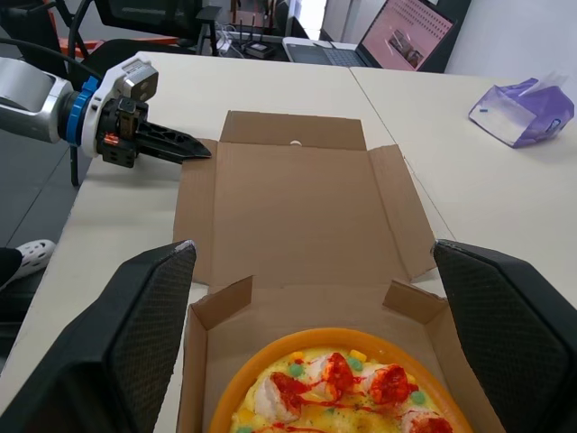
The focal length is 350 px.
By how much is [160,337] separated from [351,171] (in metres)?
0.363

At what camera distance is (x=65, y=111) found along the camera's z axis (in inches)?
12.13

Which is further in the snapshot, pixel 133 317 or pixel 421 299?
pixel 421 299

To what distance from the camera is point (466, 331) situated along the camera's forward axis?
3.30 inches

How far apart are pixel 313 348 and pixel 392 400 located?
0.056 metres

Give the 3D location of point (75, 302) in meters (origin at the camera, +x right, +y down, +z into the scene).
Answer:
(-0.158, 0.062, 0.260)

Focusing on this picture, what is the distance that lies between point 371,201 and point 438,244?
28.7cm

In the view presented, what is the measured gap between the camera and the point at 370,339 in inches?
9.53

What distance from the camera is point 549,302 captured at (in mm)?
64

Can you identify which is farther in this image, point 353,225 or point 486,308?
point 353,225

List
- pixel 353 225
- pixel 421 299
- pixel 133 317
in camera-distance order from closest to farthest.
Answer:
pixel 133 317 < pixel 421 299 < pixel 353 225

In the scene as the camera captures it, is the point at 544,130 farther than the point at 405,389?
Yes

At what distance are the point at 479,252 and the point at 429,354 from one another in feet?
0.715

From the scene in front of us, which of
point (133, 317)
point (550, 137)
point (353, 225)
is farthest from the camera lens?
point (550, 137)

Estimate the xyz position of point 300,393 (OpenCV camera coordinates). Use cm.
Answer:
(0.7, 10.1, 20.4)

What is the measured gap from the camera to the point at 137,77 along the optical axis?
33.3cm

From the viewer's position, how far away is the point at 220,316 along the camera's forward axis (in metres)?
0.263

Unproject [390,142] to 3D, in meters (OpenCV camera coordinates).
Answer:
(0.135, -0.101, 0.469)

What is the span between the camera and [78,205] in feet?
1.073

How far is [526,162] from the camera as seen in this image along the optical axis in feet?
1.657

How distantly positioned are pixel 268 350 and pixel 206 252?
112 mm

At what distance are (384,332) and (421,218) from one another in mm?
137

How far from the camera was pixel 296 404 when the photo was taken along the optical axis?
20.1 cm
